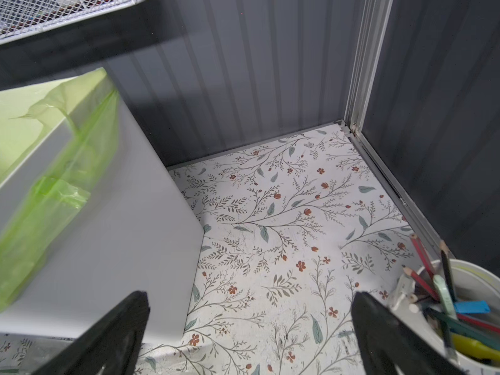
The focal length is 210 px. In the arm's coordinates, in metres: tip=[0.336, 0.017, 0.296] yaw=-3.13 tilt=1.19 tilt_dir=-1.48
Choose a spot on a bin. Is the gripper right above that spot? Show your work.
Bin: pixel (107, 227)
Going straight down, the gripper lands at: (285, 355)
Gap right in the picture ≈ -0.151 m
Gap up in the picture ≈ 0.084 m
Picture right, in the arm's axes = (cos(yaw), sin(yaw)) = (cos(-3.13), sin(-3.13)) = (-1.000, -0.012)
Picture up, in the arm's axes = (-sin(yaw), cos(yaw)) = (0.012, -1.000)
Move = gap right × picture right + gap up × picture up = -0.151 × (-1.000, -0.012) + 0.084 × (0.012, -1.000) = (0.152, -0.082) m
Goal = tip + move = (0.336, 0.017) + (0.152, -0.082) = (0.488, -0.065) m
Distance to move = √(0.152² + (-0.082)²) = 0.173 m
Lined up (within 0.02 m)? 0.173 ≥ 0.02, so no
